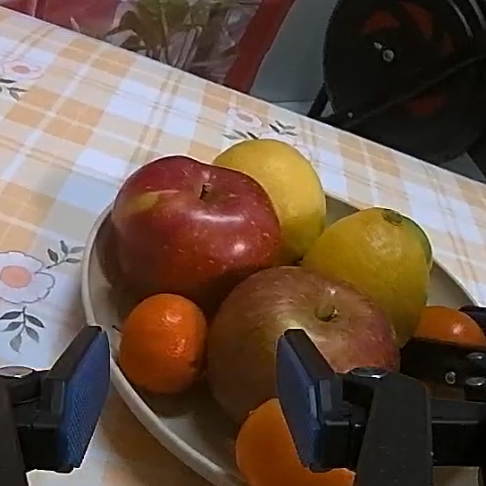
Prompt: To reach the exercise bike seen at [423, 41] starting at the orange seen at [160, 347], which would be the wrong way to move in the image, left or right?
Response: Left.

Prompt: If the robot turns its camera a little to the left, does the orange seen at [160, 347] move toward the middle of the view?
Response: Yes.

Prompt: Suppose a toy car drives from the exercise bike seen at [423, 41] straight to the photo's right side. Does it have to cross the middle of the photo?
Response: No.

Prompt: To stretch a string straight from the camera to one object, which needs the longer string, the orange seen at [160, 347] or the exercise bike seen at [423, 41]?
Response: The exercise bike.

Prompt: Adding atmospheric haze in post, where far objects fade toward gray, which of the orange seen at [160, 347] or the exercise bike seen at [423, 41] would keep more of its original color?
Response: The orange.

